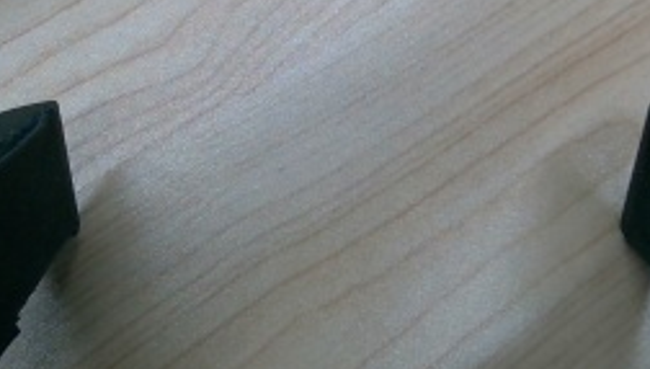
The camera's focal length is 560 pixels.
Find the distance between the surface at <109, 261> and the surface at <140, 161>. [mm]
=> Close to 18 mm.
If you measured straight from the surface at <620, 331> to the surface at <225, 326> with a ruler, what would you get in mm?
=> My estimate is 64 mm.
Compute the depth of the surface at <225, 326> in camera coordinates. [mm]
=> That's 92 mm.
